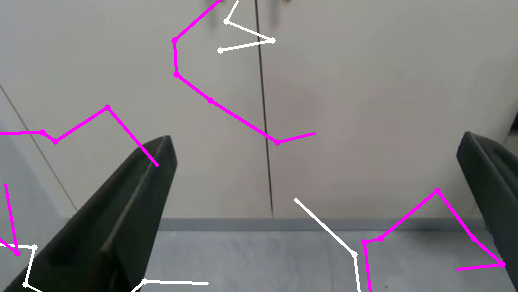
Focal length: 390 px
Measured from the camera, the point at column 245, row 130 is 63.2 cm away.
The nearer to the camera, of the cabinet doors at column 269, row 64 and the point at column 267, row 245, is the cabinet doors at column 269, row 64.
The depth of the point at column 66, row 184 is 75.3 cm.
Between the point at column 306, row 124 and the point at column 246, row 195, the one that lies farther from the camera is the point at column 246, row 195.
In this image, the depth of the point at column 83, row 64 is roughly 57.6 cm.
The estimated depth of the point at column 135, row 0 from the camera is 50.7 cm.
